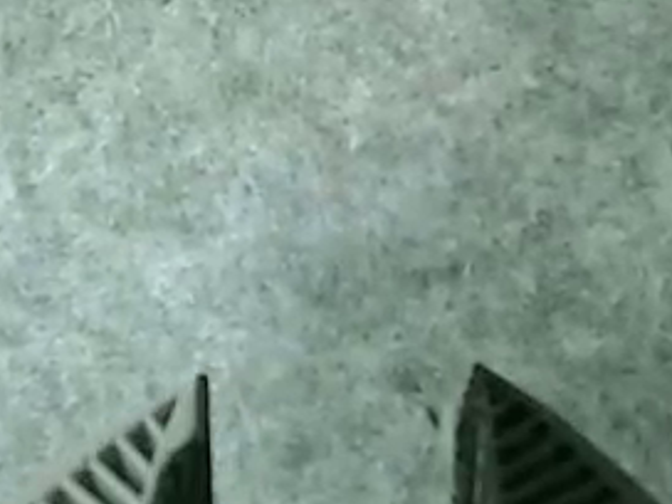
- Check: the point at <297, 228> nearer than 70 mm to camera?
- No.
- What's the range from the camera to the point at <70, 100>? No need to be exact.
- 174 mm.
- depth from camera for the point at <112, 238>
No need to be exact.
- 169 mm.
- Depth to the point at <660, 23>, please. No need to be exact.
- 162 mm.
